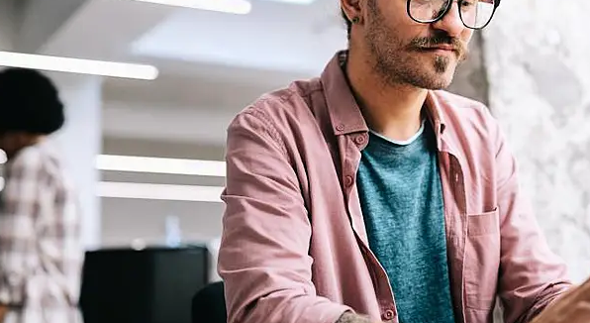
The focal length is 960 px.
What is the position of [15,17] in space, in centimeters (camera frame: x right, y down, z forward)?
(-221, -114, 755)

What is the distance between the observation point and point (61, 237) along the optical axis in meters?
2.50

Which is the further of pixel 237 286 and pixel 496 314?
pixel 496 314

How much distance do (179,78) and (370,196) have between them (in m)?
7.32

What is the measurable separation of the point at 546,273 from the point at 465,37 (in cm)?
36

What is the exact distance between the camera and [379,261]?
131cm

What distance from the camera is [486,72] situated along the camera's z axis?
78.5 inches

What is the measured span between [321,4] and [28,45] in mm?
2258

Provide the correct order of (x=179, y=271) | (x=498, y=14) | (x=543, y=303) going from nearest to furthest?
(x=543, y=303) → (x=498, y=14) → (x=179, y=271)

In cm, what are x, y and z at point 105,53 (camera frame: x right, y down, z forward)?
(-141, -80, 712)

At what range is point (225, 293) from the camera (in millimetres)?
1191

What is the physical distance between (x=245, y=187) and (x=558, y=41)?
3.87 feet

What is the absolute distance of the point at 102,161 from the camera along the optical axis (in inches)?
484

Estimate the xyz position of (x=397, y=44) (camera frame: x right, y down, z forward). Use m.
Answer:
(0.14, -0.17, 1.35)

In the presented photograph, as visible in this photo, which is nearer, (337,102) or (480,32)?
(337,102)

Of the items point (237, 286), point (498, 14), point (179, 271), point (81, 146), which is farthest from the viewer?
point (81, 146)

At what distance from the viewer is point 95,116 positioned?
7.85m

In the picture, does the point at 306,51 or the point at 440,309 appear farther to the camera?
the point at 306,51

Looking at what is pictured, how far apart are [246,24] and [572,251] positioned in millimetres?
6177

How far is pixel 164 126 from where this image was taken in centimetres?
1078

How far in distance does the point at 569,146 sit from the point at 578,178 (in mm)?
73

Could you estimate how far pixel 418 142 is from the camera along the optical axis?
4.65ft

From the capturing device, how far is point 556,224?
6.69ft
